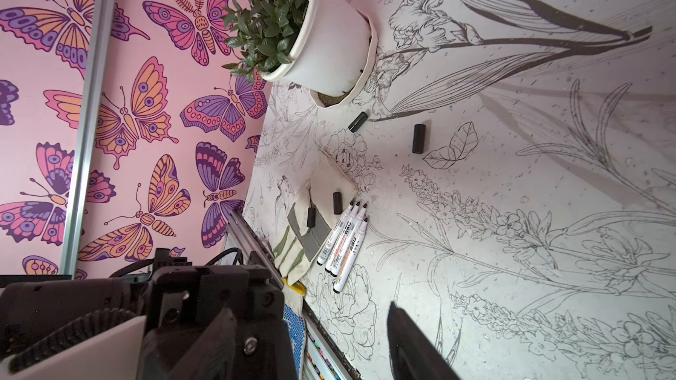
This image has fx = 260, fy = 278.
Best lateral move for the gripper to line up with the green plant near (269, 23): left.
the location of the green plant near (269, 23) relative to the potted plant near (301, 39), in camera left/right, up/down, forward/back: 45 millimeters left, 28 millimeters up and 16 millimeters forward
